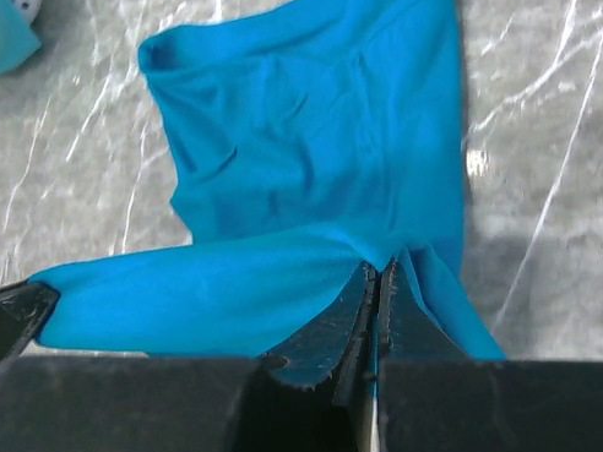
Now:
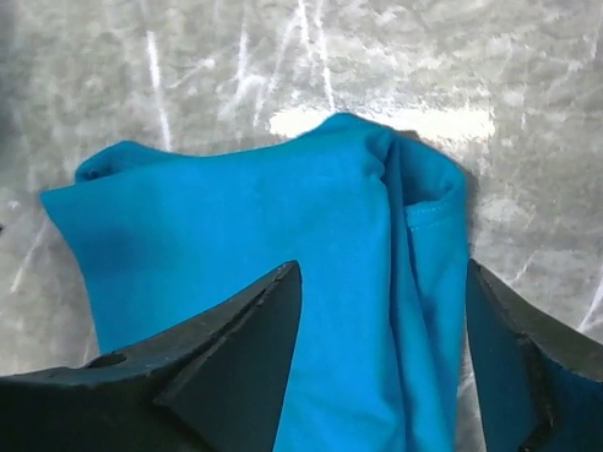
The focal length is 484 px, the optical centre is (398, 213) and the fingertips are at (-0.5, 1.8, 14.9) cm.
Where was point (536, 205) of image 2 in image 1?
out of view
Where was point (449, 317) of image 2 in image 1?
[445, 90]
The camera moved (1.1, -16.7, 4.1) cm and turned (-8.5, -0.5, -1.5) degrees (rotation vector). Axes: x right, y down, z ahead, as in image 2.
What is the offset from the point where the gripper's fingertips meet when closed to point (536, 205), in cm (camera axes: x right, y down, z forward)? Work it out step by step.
In image 1: out of view, so can't triangulate
Depth ~ 20.8 cm
Right of the camera = (x - centre x) * depth / focal length = (536 - 398) * 20.8 / 484 = 5.9 cm
Down from the camera = (y - centre y) * depth / focal length = (205 - 213) * 20.8 / 484 = -0.3 cm
From the fingertips = (right, down, depth) - fingertips = (5.9, -0.3, 20.8) - (-0.5, 1.8, 14.9) = (6.4, -2.1, 5.9) cm
Between the fingers? no
